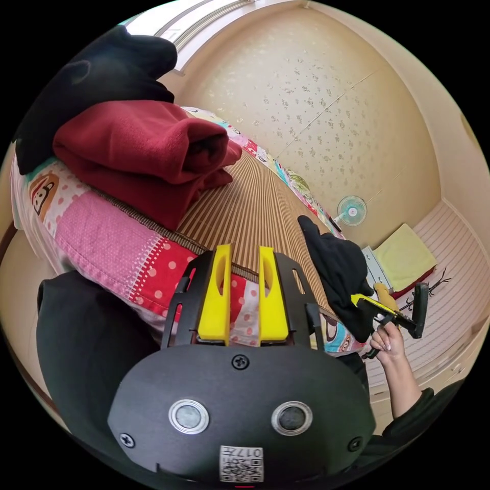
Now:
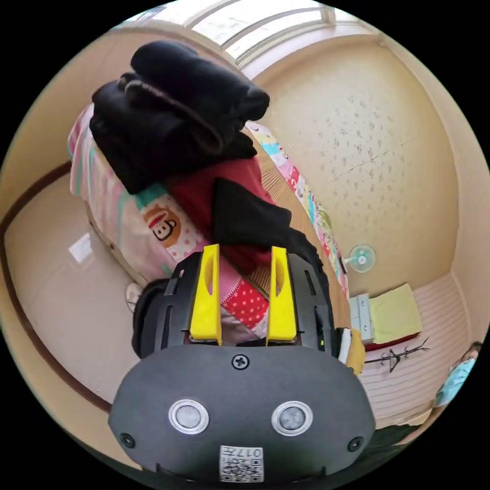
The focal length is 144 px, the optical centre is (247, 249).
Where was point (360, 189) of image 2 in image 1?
[325, 141]
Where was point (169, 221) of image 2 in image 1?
[47, 185]
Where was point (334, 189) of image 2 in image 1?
[298, 150]
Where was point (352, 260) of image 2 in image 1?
[343, 216]
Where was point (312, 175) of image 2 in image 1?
[271, 143]
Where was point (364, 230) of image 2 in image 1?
[344, 182]
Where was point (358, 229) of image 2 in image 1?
[337, 183]
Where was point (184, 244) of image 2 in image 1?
[57, 205]
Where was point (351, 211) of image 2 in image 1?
[324, 166]
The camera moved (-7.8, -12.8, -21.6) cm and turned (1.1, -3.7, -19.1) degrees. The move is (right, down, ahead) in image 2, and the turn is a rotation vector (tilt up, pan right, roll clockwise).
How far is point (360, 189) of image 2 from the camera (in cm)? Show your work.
Same point in image 1: (325, 141)
Lens distortion: too large to triangulate
Estimated depth ≈ 167.3 cm
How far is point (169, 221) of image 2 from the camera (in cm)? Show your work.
Same point in image 1: (47, 185)
Lens distortion: too large to triangulate
Estimated depth ≈ 29.5 cm
